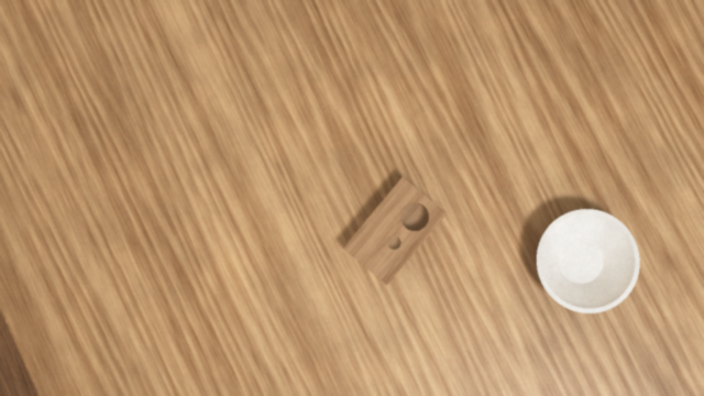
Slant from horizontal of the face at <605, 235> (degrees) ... 38
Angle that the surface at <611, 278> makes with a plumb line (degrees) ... 53
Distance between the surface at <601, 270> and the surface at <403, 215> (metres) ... 0.175
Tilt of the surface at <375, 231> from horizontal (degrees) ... 0
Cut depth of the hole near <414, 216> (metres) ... 0.010
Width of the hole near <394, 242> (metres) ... 0.012
